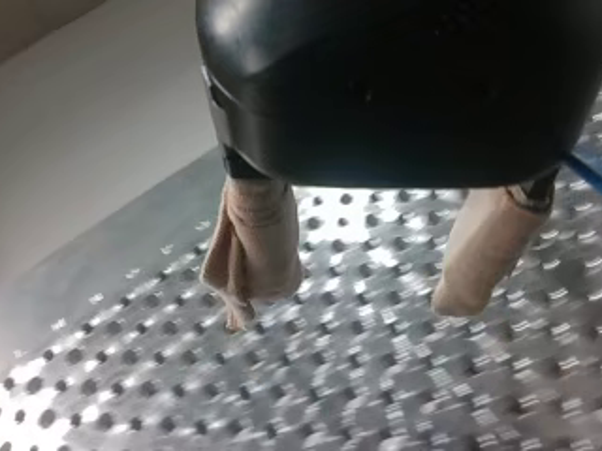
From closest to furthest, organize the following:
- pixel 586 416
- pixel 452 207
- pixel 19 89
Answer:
pixel 586 416 < pixel 452 207 < pixel 19 89

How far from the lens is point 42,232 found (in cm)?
149.5

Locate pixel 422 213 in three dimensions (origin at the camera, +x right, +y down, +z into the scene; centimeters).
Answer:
(5.4, -0.6, 25.3)

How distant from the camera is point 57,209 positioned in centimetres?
154.0

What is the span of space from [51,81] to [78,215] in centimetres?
75.3

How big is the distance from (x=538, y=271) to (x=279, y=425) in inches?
4.51

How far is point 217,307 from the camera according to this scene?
0.253m

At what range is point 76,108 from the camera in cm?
185.8

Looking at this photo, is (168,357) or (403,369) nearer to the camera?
(403,369)

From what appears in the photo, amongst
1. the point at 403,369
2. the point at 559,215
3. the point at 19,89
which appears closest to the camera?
the point at 403,369

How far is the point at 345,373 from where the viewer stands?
21.3 centimetres

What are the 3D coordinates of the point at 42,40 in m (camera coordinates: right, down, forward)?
(-0.974, -0.700, 2.272)

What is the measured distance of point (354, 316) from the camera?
0.749 feet

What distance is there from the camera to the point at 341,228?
0.859 ft

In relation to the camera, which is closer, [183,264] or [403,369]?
[403,369]

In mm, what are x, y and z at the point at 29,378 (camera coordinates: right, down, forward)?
(-119, 68, 260)

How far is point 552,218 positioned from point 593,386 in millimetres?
74

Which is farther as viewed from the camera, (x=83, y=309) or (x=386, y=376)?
(x=83, y=309)

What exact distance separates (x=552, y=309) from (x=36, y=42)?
245.7cm

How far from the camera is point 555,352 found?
192 mm

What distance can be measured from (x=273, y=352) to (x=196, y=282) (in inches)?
2.29

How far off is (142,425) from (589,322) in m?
0.172

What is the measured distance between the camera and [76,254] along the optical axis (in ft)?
1.003
